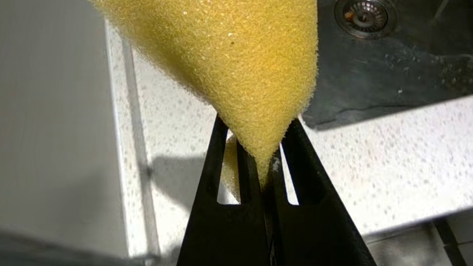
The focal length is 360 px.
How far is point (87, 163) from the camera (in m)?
0.346
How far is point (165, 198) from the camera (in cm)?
35.7
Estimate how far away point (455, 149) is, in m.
0.337
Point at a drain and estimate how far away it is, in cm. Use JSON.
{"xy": [366, 14], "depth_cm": 70.2}
